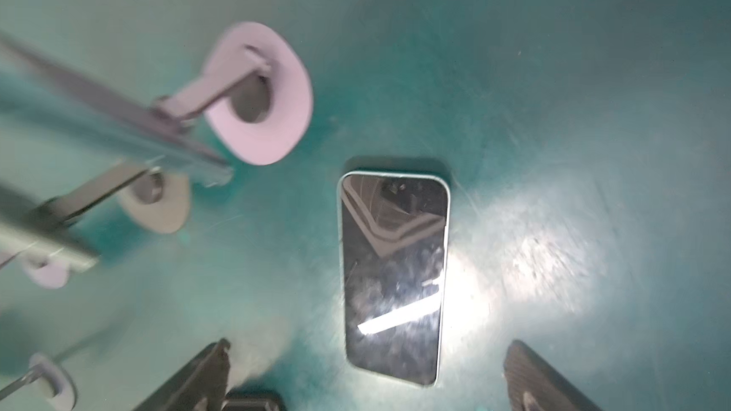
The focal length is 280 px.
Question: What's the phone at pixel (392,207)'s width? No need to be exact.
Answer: Roughly 7 centimetres.

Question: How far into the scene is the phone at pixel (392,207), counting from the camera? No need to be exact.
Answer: About 19 centimetres.

